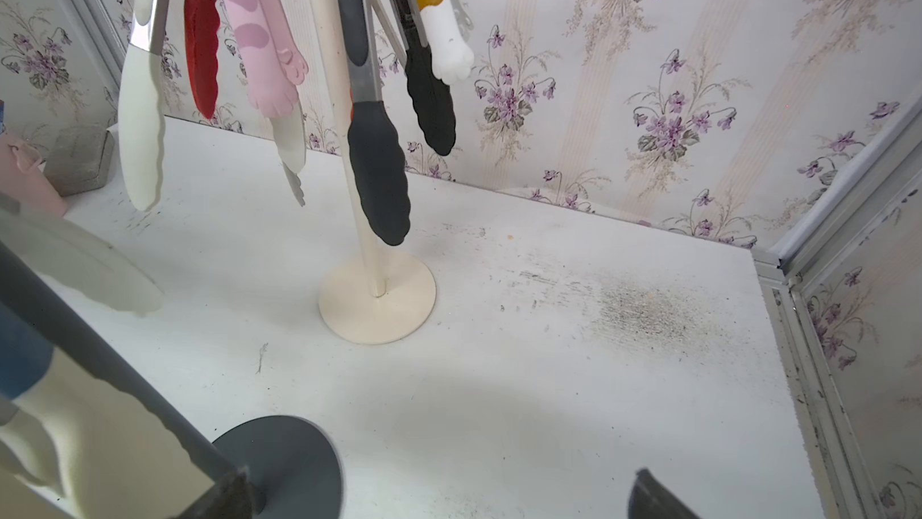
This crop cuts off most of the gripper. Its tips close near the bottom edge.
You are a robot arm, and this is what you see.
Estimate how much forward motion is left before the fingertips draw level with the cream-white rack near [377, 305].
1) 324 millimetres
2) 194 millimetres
1)
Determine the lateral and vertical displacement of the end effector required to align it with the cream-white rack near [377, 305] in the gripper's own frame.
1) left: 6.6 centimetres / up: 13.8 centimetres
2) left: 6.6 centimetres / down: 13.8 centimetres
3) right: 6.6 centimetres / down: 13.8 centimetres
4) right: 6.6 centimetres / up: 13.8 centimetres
2)
